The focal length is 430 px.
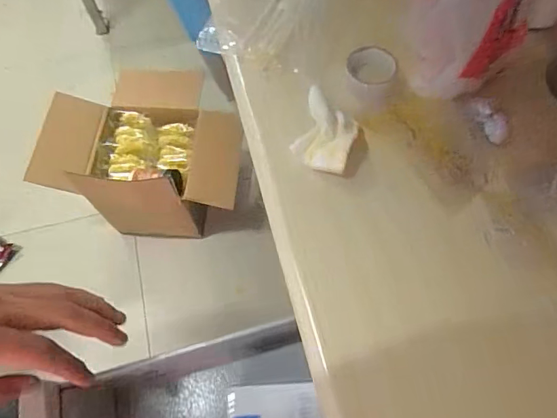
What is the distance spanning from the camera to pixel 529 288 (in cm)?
27.8

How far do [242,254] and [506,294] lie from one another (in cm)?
88.1

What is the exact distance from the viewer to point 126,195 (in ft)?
2.899

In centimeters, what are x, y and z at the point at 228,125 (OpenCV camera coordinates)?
(-13.6, -22.5, 116.0)

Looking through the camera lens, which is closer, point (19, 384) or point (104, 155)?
point (19, 384)

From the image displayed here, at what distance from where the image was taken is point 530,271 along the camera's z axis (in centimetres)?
28.0

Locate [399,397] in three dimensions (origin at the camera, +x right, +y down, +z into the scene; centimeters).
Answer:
(8.3, 12.9, 28.8)

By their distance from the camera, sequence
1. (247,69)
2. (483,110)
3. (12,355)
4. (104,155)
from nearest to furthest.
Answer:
(12,355)
(483,110)
(247,69)
(104,155)

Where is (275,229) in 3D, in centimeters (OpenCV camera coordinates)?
(-0.2, 1.5, 31.3)

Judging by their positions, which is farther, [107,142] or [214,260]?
[214,260]

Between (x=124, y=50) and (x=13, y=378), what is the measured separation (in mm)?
1309

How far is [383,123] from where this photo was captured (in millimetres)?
327

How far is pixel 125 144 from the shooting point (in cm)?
100.8

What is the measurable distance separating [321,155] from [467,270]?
0.132 metres

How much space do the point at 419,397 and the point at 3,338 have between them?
0.897ft

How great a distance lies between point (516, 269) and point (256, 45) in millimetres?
272

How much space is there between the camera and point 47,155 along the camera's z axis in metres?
0.824

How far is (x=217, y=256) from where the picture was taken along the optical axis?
113.8 centimetres

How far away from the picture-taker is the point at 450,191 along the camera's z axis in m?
0.313

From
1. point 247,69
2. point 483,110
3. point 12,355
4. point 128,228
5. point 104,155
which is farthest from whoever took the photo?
point 128,228

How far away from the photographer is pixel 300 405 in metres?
0.342

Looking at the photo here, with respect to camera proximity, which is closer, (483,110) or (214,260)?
(483,110)

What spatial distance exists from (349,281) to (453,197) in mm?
99
